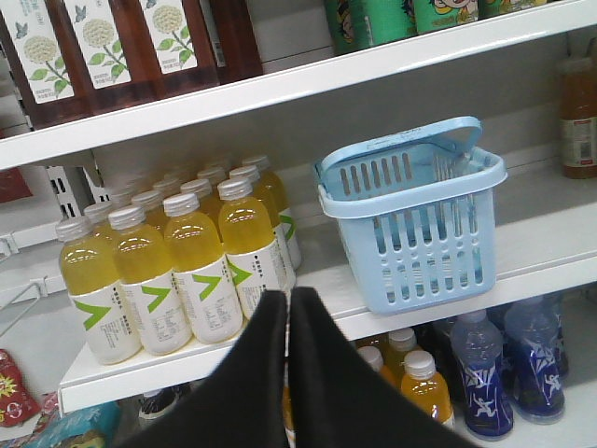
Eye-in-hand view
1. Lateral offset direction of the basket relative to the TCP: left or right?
Right
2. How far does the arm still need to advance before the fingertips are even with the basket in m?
Approx. 0.345 meters
